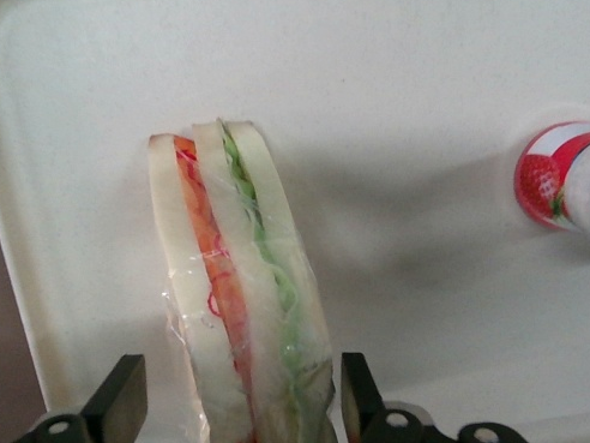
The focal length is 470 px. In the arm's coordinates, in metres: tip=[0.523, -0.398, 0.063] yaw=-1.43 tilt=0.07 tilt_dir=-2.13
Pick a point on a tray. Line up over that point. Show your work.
Tray: pixel (396, 52)
Where the gripper would land: (239, 349)
Offset right in the picture ≈ 0.069 m
Offset up in the picture ≈ 0.105 m
Picture right, in the arm's axes = (cos(yaw), sin(yaw)) = (cos(-1.43), sin(-1.43)) = (0.140, -0.990)
Picture up, in the arm's axes = (-sin(yaw), cos(yaw)) = (0.990, 0.140)
Move = offset right × picture right + offset up × picture up = 0.069 × (0.140, -0.990) + 0.105 × (0.990, 0.140) = (0.114, -0.054) m
Target = tip + move = (0.523, -0.398) + (0.114, -0.054) = (0.637, -0.452) m
Distance to move = √(0.114² + (-0.054)²) = 0.126 m
Lined up to begin with (within 0.02 m)? 0.126 ≥ 0.02, so no
